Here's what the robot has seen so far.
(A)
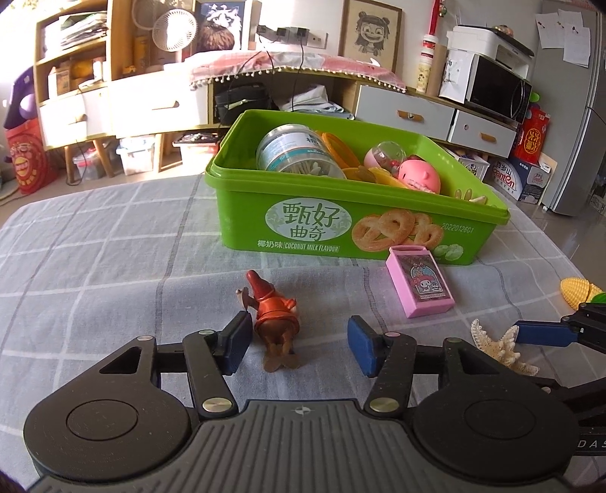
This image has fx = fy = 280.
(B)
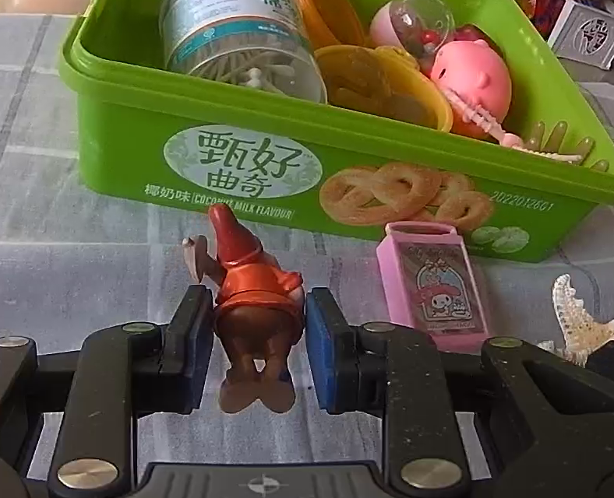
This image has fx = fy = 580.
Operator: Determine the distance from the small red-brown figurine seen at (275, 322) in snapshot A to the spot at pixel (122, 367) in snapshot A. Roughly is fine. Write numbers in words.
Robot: nine centimetres
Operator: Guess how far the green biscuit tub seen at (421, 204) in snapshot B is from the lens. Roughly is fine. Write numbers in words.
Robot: twenty-four centimetres
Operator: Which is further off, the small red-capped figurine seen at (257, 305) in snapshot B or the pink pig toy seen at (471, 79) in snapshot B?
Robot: the pink pig toy
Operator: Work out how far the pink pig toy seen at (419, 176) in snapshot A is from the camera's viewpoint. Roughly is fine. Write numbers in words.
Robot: twenty-six centimetres
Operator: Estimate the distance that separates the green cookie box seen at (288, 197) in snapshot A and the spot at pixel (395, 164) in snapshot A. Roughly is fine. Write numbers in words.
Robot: eighteen centimetres
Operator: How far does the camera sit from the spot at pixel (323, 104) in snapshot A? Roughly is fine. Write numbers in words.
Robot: ninety-eight centimetres
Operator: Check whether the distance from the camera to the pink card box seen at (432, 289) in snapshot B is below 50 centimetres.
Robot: yep
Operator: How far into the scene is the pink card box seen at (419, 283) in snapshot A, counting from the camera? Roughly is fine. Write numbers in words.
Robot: nineteen centimetres
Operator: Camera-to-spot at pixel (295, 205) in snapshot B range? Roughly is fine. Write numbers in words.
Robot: twenty-four centimetres
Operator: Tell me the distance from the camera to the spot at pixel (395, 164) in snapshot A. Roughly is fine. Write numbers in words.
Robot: thirty centimetres
